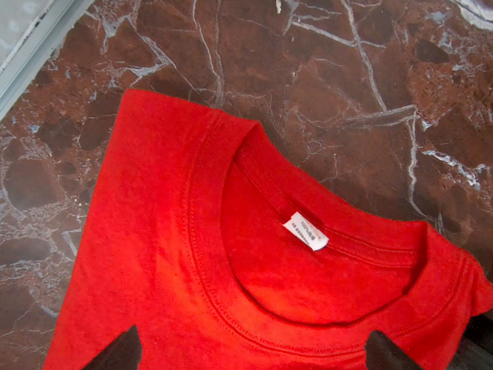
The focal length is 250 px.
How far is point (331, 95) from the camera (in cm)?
18.8
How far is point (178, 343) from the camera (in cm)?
16.4
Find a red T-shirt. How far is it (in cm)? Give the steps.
Position in the image: (254, 312)
Edges: (80, 245), (452, 355)
Span in the image = sqrt((452 - 80)**2 + (355 - 245)**2) = 388 px
Actual span ~ 24.2 cm
Distance = focal length * actual span / span in the image = 250 * 24.2 / 388 = 15.6 cm
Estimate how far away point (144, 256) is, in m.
0.159
